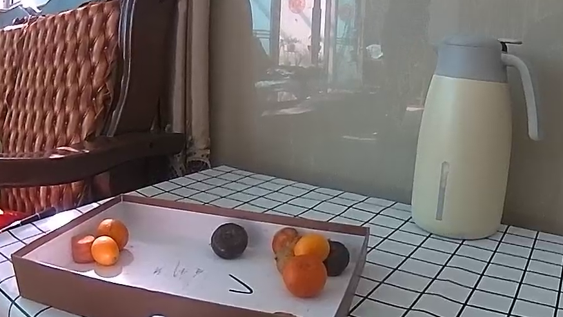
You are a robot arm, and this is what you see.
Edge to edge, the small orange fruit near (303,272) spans 0.043 metres.
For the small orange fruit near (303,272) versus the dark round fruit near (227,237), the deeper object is the dark round fruit.
